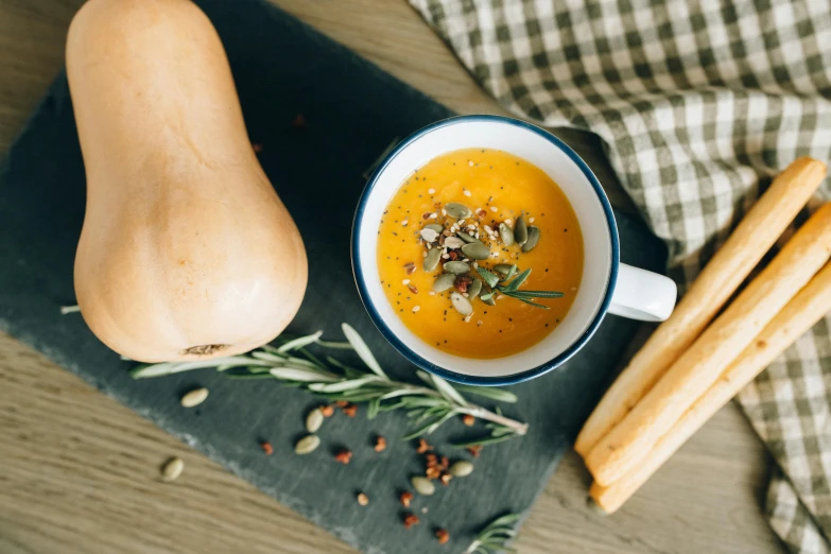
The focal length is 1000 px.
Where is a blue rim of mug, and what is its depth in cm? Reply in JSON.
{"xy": [415, 355], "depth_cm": 33.9}
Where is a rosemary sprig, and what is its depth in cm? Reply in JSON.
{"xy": [358, 384], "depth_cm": 38.1}
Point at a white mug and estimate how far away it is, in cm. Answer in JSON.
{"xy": [591, 218], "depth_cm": 35.3}
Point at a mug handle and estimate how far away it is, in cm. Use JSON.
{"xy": [642, 295], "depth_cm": 34.0}
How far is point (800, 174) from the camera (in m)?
0.369
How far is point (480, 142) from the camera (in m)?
0.360
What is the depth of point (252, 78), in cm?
39.8
